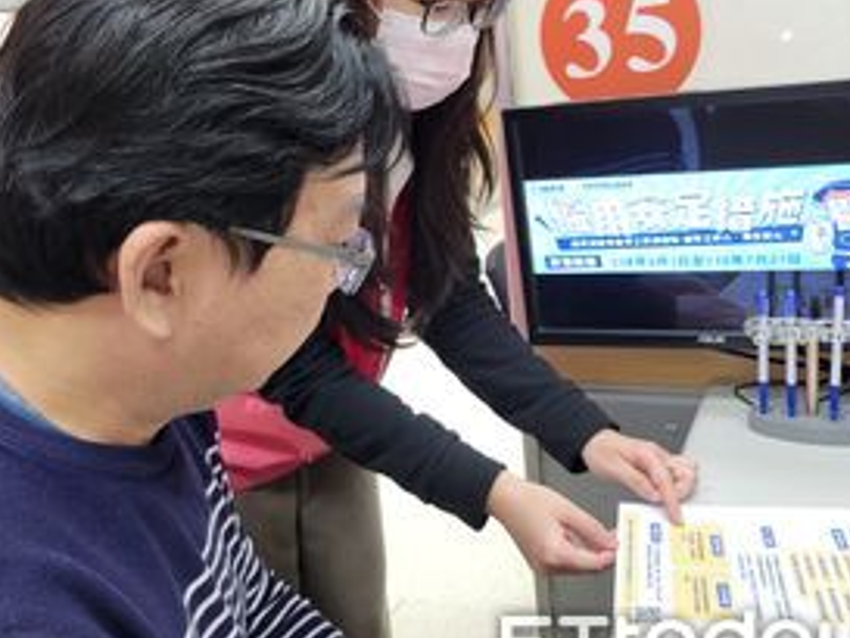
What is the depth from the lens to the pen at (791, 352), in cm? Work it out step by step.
Opposite edges: (792, 288), (791, 416)
Real span across the line of sight ≈ 13.6 cm
Apparent span = sqrt((792 - 791)^2 + (416 - 288)^2) = 128 px
Focal length ≈ 940 px
Depth = focal length * real span / apparent span = 940 * 13.6 / 128 = 99.9 cm
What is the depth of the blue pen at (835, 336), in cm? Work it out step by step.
Opposite edges: (840, 272), (833, 419)
Real span across the line of sight ≈ 15.3 cm
Apparent span = sqrt((840 - 833)^2 + (419 - 272)^2) = 147 px
Depth = focal length * real span / apparent span = 940 * 15.3 / 147 = 97.8 cm
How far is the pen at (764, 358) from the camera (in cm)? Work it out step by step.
Opposite edges: (763, 286), (763, 414)
Real span across the line of sight ≈ 13.8 cm
Apparent span = 414 - 286 = 128 px
Depth = focal length * real span / apparent span = 940 * 13.8 / 128 = 101.3 cm
